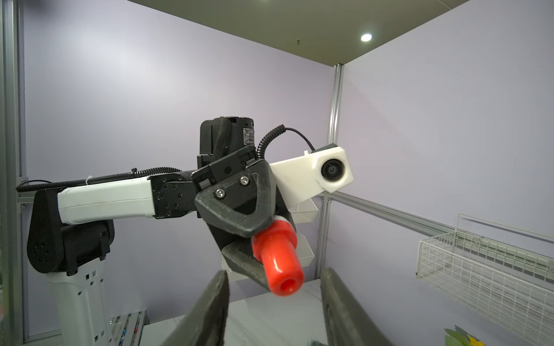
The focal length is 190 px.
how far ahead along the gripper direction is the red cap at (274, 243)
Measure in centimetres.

1.1

